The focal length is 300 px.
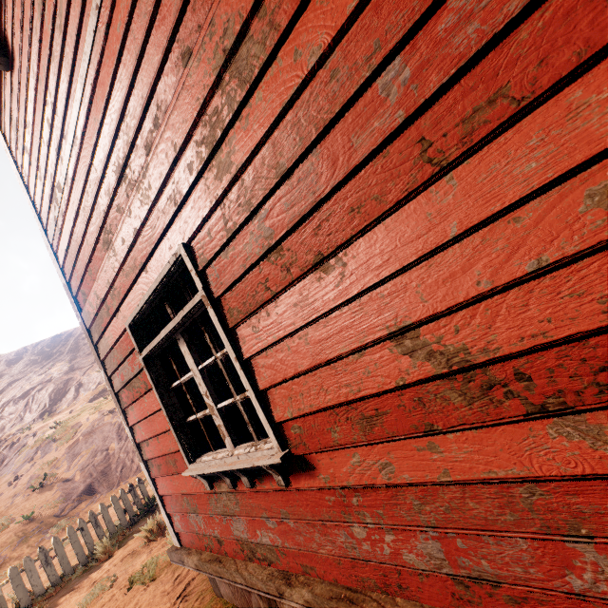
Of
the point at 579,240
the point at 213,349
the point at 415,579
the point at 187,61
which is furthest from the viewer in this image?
the point at 213,349

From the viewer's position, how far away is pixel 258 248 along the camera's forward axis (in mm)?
1606

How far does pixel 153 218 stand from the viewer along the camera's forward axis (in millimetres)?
2215

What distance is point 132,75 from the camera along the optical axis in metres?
1.95

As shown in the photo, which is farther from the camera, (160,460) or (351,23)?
(160,460)

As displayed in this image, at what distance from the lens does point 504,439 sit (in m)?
1.08

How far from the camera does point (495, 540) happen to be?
3.92ft

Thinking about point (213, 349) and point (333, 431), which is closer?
point (333, 431)

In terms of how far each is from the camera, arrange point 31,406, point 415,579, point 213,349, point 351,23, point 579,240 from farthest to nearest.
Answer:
point 31,406 > point 213,349 > point 415,579 > point 351,23 > point 579,240

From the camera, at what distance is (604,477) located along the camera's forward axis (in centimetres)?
93

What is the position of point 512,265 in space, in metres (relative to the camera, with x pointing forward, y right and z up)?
(0.95, 0.65, 0.12)

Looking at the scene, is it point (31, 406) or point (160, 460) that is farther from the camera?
point (31, 406)

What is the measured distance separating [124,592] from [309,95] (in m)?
6.83

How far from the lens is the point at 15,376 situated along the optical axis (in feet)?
130

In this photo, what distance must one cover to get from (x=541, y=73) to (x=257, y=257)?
1.25 metres

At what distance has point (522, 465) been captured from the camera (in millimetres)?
1059

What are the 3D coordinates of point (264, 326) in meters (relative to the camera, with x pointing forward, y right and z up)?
(1.73, -0.22, -0.13)

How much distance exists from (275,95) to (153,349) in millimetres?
2240

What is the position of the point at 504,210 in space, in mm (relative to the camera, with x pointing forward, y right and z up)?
(929, 614, 286)

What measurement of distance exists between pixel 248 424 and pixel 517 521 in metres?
1.57

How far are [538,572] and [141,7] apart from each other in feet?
10.9

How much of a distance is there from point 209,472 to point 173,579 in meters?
3.32

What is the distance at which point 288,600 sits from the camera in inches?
81.2
